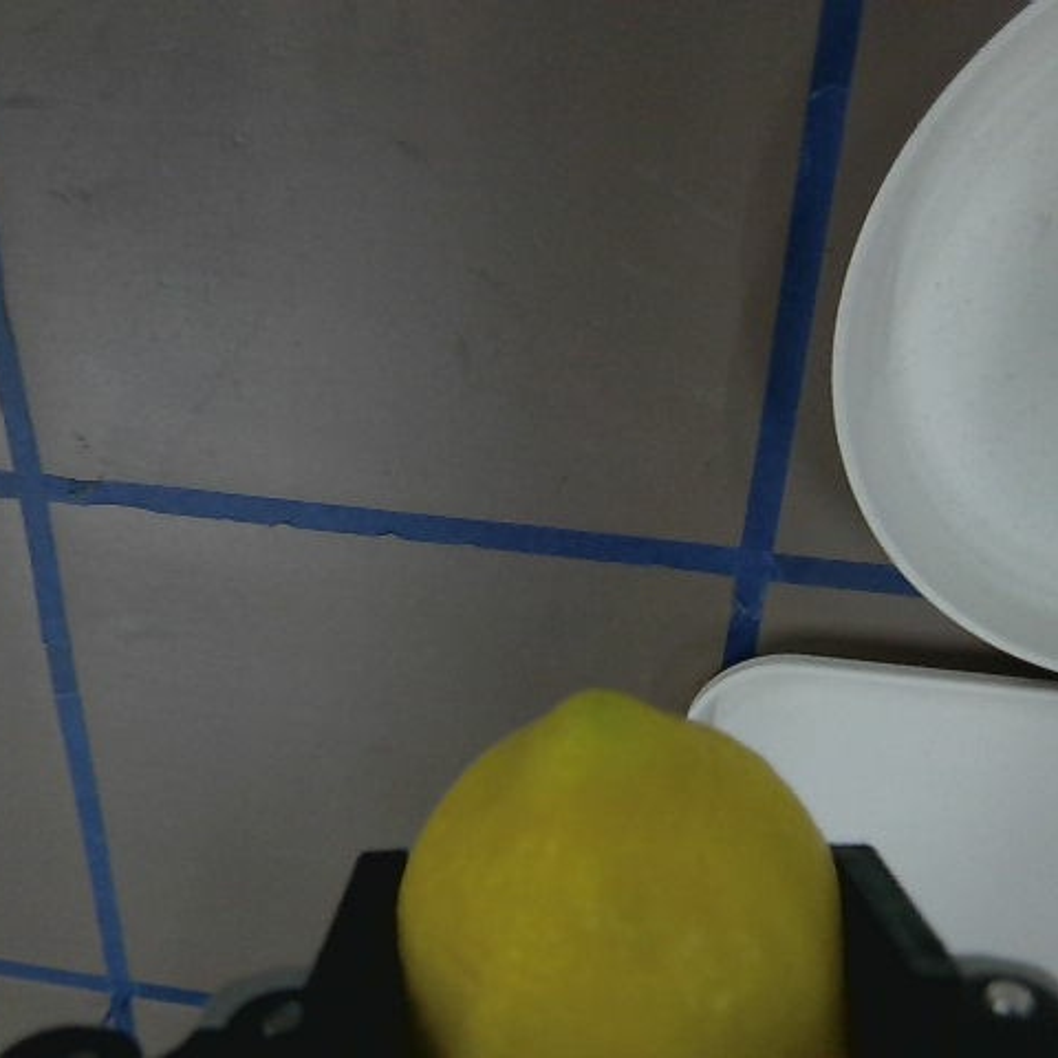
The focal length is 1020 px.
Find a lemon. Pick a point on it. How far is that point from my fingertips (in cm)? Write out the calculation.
Where the fingertips would meet: at (615, 905), depth ~ 16.0 cm
Lemon: at (618, 887), depth ~ 11.3 cm
Ahead = object depth - fingertip depth = 11.3 - 16.0 = -4.7 cm
Right of the fingertips ~ -0.3 cm
Down from the fingertips ~ -2.0 cm
Straight-line distance = sqrt(ahead**2 + right**2 + down**2) = sqrt((-4.7)**2 + (-0.3)**2 + (-2.0)**2) = 5.1 cm
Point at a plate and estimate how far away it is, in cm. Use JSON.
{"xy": [1034, 358], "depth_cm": 27.6}
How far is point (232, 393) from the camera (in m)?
0.32
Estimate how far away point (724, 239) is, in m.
0.28
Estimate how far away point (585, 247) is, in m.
0.28
